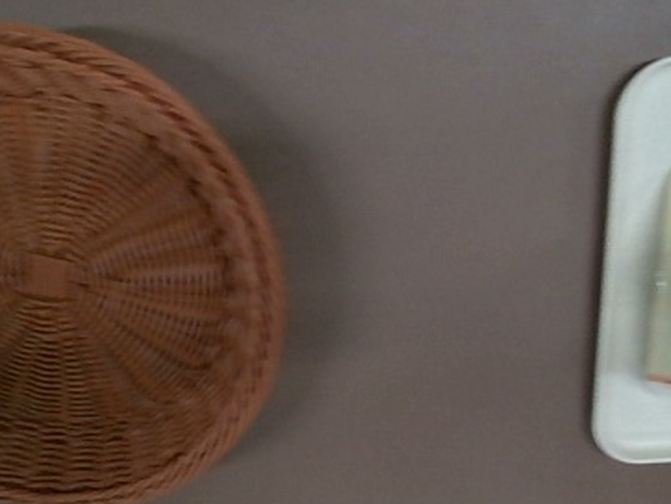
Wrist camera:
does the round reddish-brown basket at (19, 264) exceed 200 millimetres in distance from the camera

Yes.

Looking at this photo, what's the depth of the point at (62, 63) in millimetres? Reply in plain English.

The distance between the lens and the point at (62, 63) is 374 millimetres.

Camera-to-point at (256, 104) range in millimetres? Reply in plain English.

The point at (256, 104) lies at roughly 434 millimetres from the camera.

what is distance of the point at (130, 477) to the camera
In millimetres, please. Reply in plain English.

The point at (130, 477) appears at a camera distance of 451 millimetres.

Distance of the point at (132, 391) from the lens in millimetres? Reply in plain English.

The camera is separated from the point at (132, 391) by 473 millimetres.

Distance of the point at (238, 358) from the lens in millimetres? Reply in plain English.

From where the picture was taken, the point at (238, 358) is about 438 millimetres away.

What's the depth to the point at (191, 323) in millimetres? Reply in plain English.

From where the picture was taken, the point at (191, 323) is about 457 millimetres away.

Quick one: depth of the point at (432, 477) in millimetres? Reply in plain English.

The z-distance from the camera to the point at (432, 477) is 499 millimetres.

